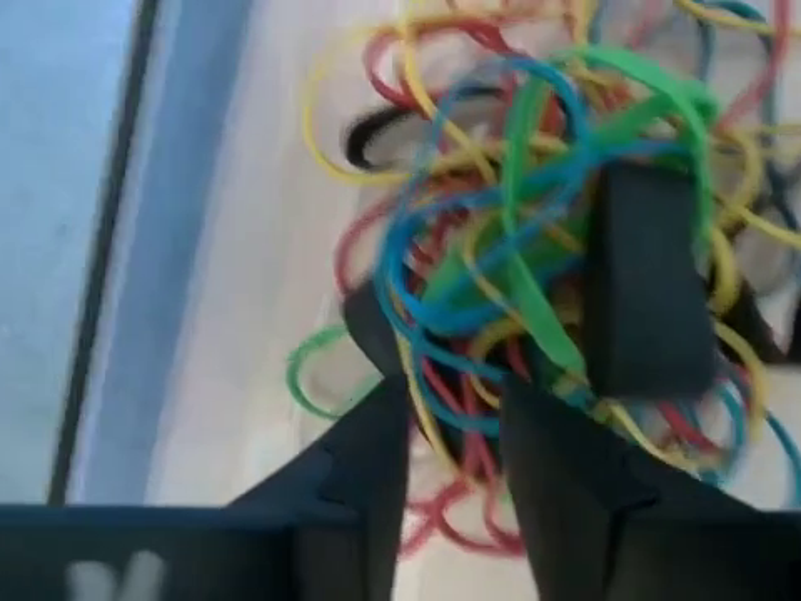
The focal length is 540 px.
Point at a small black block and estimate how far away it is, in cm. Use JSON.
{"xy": [648, 274], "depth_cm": 9.3}
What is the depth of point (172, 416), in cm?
17.3
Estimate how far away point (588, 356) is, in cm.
9.8
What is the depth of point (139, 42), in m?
0.158
